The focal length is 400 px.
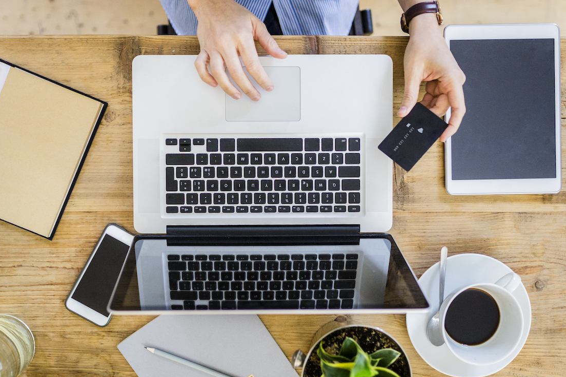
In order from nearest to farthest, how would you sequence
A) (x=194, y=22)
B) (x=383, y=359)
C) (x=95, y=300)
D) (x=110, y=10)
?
(x=383, y=359), (x=95, y=300), (x=194, y=22), (x=110, y=10)

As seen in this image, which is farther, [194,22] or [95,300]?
[194,22]

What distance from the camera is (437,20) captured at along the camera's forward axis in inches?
30.1

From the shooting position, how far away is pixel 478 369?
76 cm

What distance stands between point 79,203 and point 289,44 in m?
0.50

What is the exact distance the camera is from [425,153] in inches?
30.1

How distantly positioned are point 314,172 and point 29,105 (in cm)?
54

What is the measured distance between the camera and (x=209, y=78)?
27.5 inches

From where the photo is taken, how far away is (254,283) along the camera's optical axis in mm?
676

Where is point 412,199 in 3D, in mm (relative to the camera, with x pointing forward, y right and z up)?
(790, 247, -21)

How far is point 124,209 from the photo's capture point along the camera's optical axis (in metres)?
0.74

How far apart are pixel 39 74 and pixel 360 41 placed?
2.00ft

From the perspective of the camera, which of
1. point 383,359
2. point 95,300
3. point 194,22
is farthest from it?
point 194,22

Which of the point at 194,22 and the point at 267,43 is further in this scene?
the point at 194,22

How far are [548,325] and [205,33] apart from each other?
84cm

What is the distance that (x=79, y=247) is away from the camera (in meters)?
0.73

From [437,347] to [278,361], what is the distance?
0.96 feet

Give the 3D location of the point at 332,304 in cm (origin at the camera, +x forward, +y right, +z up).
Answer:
(67, 8, -19)

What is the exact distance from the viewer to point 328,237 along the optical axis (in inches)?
28.2

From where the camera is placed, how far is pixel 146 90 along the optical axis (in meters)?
0.71

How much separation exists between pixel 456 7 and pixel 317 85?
1.01 metres

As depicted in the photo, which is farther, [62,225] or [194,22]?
[194,22]

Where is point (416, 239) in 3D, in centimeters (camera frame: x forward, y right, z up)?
(79, 25, -10)
